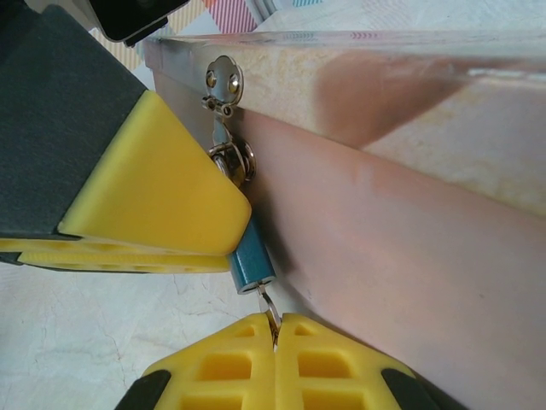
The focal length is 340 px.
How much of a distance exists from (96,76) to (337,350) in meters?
0.079

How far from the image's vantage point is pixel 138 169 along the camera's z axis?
0.070 metres

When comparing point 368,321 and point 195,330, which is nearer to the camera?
point 368,321

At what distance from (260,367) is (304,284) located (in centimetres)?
2.9

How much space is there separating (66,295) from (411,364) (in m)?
0.410

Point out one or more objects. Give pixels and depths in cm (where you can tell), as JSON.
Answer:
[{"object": "hasp", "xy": [223, 81], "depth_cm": 9.1}, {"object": "teal padlock", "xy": [250, 256], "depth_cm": 8.8}, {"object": "small key", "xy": [271, 318], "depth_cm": 8.7}, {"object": "pink illustrated tin", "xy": [409, 213]}]

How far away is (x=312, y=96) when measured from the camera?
0.064 meters

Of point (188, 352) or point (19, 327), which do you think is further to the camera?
point (19, 327)

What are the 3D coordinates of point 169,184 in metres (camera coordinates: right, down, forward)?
(-0.022, -0.005, 0.074)

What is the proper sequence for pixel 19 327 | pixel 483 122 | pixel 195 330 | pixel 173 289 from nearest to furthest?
pixel 483 122 → pixel 195 330 → pixel 173 289 → pixel 19 327

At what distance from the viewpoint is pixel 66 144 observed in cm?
6.8

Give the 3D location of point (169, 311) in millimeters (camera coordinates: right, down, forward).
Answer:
(-82, 87, 276)

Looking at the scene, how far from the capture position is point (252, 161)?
9.5cm

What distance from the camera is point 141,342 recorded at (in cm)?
26.9

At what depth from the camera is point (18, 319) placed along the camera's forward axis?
39.3 centimetres

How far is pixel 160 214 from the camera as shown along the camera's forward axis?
0.073m

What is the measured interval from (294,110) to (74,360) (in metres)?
0.327

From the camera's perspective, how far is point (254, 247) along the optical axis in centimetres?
8.9
